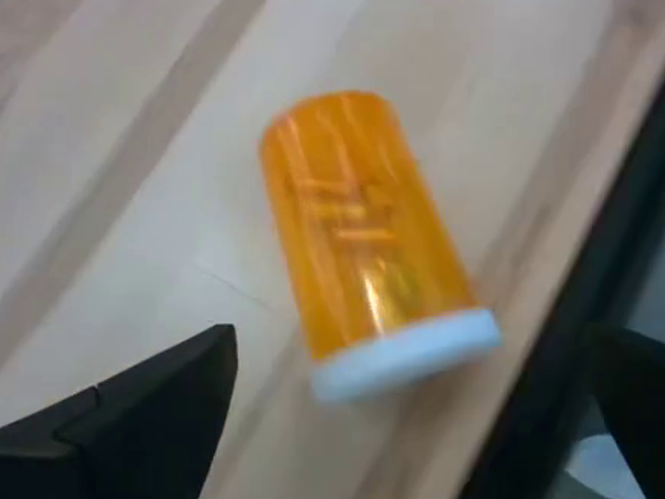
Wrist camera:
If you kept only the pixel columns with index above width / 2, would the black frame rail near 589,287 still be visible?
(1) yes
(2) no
(1) yes
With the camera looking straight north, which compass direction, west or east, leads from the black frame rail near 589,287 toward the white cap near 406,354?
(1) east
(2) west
(2) west
